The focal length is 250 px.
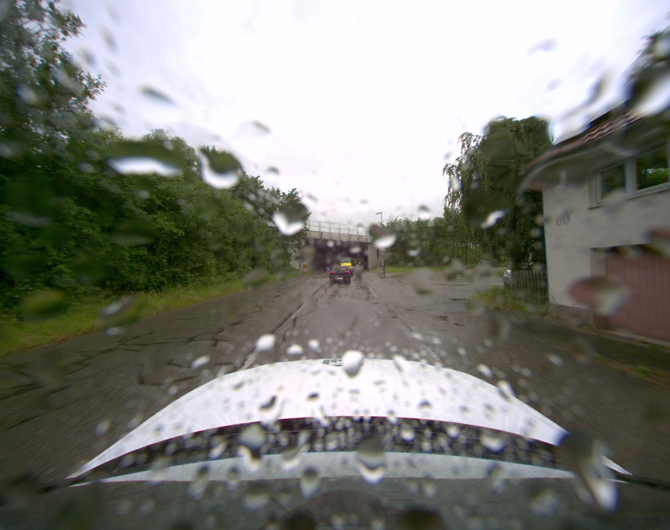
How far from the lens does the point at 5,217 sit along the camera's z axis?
6.60 metres

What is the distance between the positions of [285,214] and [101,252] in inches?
1210

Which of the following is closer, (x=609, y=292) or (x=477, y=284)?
(x=609, y=292)

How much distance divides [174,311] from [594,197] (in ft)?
44.9

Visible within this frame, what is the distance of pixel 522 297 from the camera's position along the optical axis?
840cm

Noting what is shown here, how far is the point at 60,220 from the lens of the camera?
8.42 m

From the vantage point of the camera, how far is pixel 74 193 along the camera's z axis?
9.12m

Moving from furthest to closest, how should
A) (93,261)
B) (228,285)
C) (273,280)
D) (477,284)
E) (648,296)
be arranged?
(273,280)
(477,284)
(228,285)
(93,261)
(648,296)

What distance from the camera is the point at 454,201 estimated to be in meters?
10.5

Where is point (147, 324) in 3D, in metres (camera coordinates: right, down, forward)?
(-5.23, 1.62, 6.81)

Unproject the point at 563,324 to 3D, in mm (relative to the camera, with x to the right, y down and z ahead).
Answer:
(5590, 1494, 6264)

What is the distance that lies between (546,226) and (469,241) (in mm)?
3128

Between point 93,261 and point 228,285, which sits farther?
point 228,285

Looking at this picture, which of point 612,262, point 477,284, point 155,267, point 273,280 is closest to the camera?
point 612,262

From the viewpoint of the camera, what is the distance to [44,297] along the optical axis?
7632mm

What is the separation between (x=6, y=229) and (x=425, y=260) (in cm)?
5954

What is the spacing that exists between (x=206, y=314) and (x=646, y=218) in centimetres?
1110

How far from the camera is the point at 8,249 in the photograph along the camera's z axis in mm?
6982

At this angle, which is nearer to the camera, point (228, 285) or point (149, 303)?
point (149, 303)

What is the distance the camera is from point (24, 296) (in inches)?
290

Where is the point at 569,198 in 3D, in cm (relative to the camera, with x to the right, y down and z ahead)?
(595, -167, 651)

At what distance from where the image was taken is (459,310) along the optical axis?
772 centimetres

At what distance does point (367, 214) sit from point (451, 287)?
14.6 meters
